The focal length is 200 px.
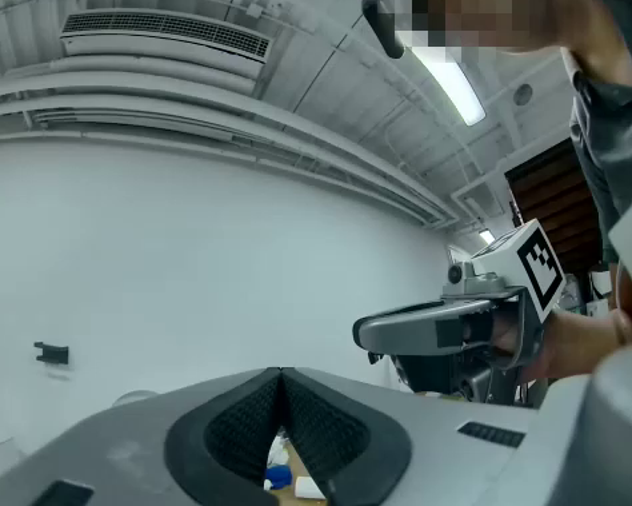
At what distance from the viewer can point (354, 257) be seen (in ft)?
5.946

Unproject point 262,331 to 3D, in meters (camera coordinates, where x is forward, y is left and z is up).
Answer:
(1.114, 0.313, -0.473)

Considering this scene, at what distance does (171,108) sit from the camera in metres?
0.902

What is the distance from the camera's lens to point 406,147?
200.5cm

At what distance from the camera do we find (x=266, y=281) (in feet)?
4.088

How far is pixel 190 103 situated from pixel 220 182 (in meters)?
0.580

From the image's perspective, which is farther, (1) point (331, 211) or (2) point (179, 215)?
(1) point (331, 211)

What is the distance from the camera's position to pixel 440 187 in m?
2.646

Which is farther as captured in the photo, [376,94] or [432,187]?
[432,187]

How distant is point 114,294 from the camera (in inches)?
27.35

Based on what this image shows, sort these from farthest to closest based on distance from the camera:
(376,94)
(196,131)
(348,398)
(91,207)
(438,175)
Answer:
(438,175) > (376,94) > (196,131) > (91,207) > (348,398)

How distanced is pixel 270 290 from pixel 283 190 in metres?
0.841

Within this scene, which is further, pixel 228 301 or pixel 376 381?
pixel 376 381

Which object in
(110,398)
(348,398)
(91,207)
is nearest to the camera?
(348,398)

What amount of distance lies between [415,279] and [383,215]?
843 mm

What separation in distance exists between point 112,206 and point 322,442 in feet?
4.731

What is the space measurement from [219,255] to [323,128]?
44.35 inches

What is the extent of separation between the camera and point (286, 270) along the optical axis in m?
1.359

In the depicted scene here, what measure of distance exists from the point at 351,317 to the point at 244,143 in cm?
163.6

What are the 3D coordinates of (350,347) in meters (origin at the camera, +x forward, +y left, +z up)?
(1.459, -0.277, -0.717)

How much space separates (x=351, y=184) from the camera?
1.927 meters

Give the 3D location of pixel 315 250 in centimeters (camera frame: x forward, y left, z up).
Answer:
(157.6, 0.4, 2.1)

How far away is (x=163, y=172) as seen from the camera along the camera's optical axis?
1.064m
